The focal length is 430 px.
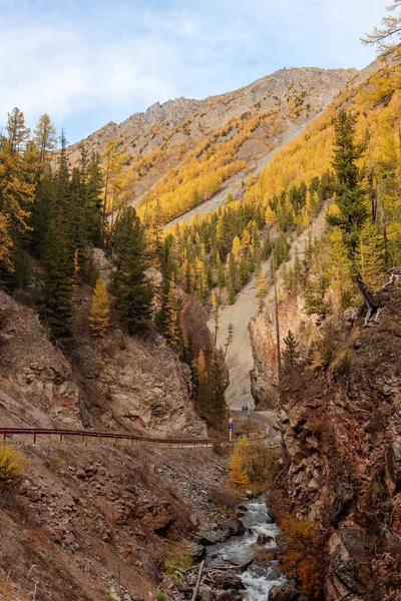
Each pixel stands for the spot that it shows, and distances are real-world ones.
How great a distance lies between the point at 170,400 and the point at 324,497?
80.2ft

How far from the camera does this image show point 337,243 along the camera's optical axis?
32.5m

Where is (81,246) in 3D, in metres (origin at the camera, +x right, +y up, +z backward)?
(-12.94, 5.84, -47.12)

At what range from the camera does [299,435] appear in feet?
80.1

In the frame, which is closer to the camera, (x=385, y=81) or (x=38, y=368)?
(x=385, y=81)

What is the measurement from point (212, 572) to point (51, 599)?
34.3 ft

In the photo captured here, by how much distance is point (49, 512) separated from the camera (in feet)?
50.1

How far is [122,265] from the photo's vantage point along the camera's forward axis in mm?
50812

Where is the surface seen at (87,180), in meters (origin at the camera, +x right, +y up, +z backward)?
(-17.42, 18.50, -66.81)

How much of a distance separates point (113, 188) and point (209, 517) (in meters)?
48.1

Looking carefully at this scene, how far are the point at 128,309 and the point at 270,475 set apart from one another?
69.0 ft

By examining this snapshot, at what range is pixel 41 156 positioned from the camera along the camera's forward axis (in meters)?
66.8

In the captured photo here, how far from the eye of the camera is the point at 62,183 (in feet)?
162

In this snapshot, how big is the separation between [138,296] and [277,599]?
30.4m

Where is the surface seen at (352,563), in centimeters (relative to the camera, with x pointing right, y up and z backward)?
(507, -879, -1445)

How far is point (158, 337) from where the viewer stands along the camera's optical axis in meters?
47.0

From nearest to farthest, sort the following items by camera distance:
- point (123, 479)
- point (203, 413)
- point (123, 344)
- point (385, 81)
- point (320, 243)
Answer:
point (385, 81) → point (123, 479) → point (123, 344) → point (203, 413) → point (320, 243)

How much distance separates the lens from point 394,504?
13.4 meters

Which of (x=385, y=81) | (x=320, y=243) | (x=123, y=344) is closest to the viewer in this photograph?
(x=385, y=81)

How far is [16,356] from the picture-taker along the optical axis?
1188 inches

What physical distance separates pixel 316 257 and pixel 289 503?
52263 mm

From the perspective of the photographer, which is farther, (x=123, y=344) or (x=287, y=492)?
(x=123, y=344)

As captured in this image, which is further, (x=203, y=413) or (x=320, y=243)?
(x=320, y=243)
